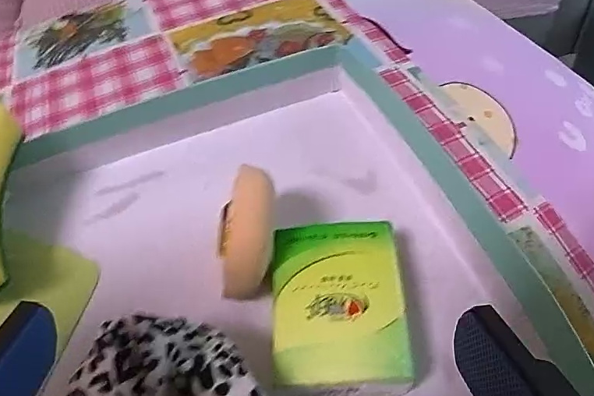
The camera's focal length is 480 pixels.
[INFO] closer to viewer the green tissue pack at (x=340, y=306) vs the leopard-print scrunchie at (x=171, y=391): leopard-print scrunchie
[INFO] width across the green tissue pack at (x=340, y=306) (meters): 0.045
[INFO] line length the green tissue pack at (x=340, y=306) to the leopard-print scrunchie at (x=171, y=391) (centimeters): 6.3
